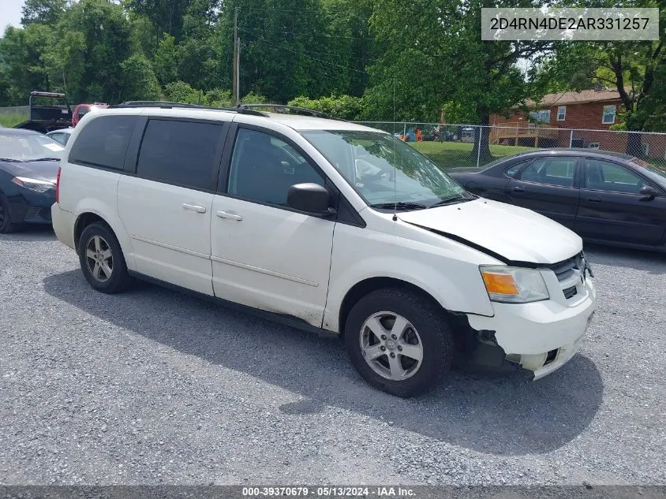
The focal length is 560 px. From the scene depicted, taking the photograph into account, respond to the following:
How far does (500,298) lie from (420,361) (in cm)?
67

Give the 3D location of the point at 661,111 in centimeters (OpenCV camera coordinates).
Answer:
(1530, -643, 2628)

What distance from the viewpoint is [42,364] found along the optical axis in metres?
4.18

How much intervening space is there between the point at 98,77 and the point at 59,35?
6.56 meters

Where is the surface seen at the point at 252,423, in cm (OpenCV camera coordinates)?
(-50, 107, 347)

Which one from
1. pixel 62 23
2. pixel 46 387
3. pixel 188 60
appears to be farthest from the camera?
pixel 188 60

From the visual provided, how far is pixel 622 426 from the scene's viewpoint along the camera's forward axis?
3.59m

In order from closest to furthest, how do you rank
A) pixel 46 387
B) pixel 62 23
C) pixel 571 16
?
pixel 46 387 < pixel 571 16 < pixel 62 23

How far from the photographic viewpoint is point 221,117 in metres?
4.78

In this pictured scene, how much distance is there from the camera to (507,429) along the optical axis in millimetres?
3524

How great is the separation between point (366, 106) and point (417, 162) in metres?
22.8

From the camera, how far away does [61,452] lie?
313cm

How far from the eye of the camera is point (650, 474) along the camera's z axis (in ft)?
10.2

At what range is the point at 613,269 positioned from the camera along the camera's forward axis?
7.45m

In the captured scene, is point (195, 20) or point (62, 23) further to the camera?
point (195, 20)

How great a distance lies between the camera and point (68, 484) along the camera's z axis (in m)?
2.88

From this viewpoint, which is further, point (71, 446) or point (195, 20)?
point (195, 20)

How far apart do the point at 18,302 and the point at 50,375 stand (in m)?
1.85

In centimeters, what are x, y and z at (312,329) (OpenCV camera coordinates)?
(-15, 60, 420)

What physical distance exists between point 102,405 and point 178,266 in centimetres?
156

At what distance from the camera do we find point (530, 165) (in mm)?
8783

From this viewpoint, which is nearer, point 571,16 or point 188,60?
point 571,16

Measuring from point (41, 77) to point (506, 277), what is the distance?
6166cm
